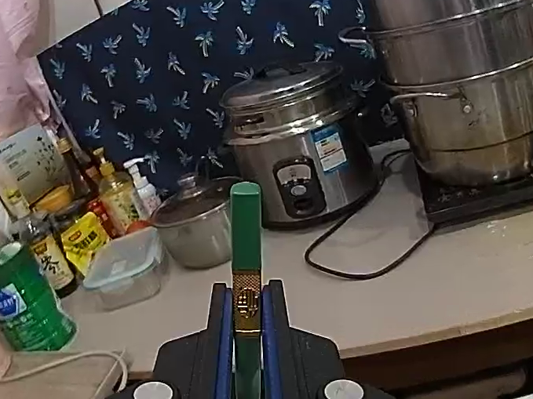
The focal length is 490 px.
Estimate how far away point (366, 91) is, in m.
1.006
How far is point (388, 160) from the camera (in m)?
1.014
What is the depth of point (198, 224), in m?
0.828
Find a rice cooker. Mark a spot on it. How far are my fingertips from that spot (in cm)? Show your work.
Where the fingertips would meet: at (253, 313), depth ~ 12.9 cm
Rice cooker: at (295, 139), depth ~ 78.7 cm
Ahead = object depth - fingertip depth = 78.7 - 12.9 = 65.8 cm
Right of the fingertips ~ 7.4 cm
Down from the fingertips ~ -10.2 cm
Distance = sqrt(ahead**2 + right**2 + down**2) = sqrt(65.8**2 + 7.4**2 + (-10.2)**2) = 67.0 cm
